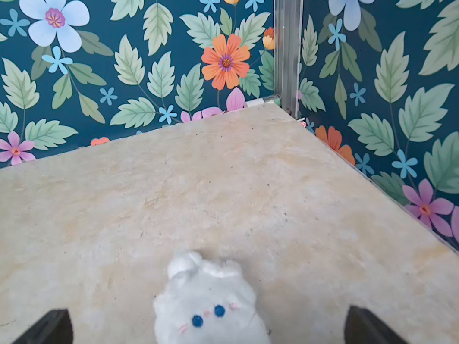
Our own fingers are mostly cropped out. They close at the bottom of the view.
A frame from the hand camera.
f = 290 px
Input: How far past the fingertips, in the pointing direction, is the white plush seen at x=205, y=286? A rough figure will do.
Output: Close to 8 cm.
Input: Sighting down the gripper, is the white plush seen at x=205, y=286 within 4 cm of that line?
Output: nope
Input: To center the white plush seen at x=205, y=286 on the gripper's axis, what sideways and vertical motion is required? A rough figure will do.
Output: The gripper should go 1 cm right and 7 cm down.
